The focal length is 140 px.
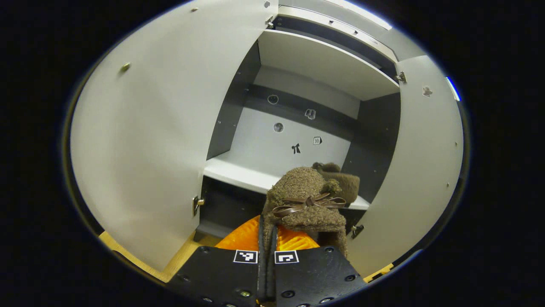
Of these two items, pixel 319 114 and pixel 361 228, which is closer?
pixel 361 228

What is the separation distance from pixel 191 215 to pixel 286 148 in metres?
0.452

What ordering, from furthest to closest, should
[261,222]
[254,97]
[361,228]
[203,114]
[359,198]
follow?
[254,97]
[359,198]
[361,228]
[203,114]
[261,222]

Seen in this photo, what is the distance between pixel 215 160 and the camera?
1.214 feet

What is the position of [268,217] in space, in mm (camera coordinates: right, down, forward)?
(-2, 65, 113)

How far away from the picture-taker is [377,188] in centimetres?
29.2

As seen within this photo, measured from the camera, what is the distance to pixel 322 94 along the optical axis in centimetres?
50.6

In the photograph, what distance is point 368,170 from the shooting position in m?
0.371

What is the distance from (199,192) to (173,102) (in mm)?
257

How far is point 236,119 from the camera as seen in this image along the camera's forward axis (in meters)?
0.500

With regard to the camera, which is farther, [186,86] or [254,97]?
[254,97]

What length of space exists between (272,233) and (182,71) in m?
0.205

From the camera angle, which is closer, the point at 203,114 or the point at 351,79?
the point at 203,114

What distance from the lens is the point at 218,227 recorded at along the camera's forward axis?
342mm

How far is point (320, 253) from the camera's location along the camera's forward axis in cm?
5.9

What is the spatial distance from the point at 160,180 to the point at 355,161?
584 mm

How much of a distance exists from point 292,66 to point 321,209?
564 mm

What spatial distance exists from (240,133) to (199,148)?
0.339 meters

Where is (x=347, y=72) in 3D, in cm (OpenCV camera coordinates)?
(26.4, -32.5, 33.1)

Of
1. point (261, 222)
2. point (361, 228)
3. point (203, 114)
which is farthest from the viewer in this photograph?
point (361, 228)

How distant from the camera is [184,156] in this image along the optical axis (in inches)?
7.33

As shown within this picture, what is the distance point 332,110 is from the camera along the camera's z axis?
51.9cm

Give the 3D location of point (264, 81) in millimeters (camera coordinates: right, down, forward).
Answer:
(-31, -353, 499)
